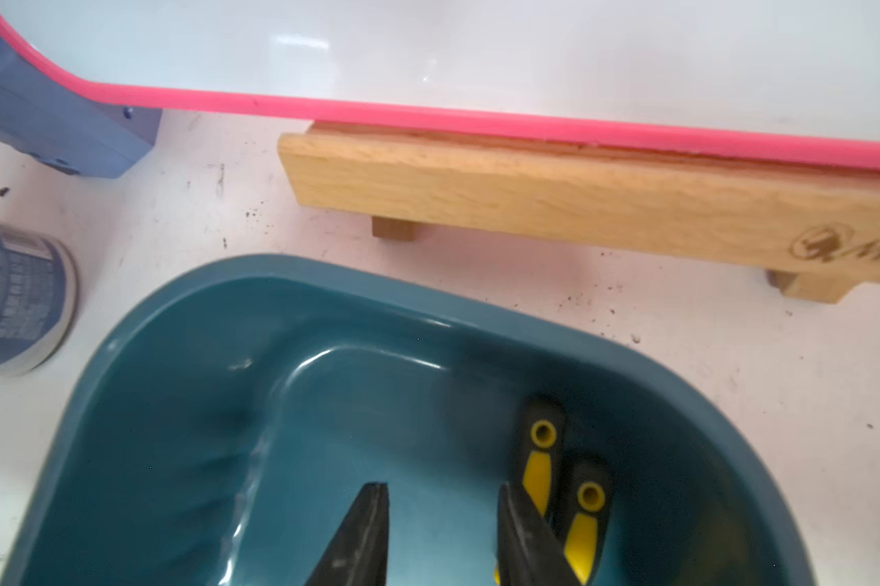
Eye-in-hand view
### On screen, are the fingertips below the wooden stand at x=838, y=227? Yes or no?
Yes.

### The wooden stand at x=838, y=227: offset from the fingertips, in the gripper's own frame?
Right 8.9 centimetres, up 6.8 centimetres, forward 1.7 centimetres.

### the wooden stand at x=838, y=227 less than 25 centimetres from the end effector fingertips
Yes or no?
Yes.

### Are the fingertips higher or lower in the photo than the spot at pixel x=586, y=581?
Higher.

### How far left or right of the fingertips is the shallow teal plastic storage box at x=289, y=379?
Left 6.9 centimetres.

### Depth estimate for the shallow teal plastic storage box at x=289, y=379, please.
Around 14.4 centimetres.

